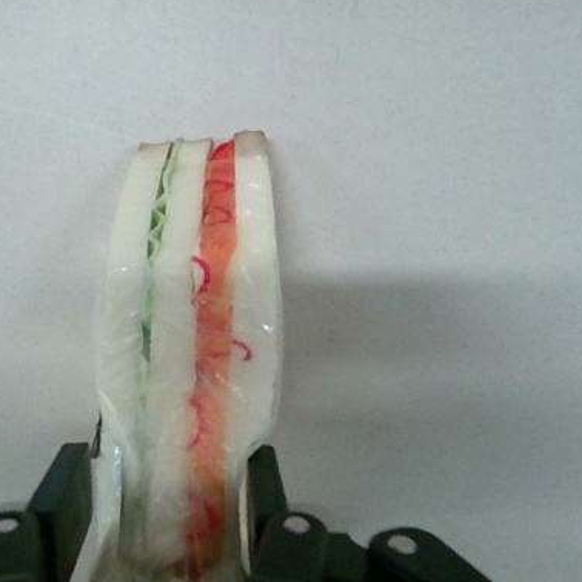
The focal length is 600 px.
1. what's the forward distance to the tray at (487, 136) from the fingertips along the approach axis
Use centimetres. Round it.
6 cm
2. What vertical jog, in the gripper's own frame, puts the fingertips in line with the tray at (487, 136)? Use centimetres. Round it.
9 cm up
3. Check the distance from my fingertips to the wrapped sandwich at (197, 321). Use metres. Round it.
0.05 m
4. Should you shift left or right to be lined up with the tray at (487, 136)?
right
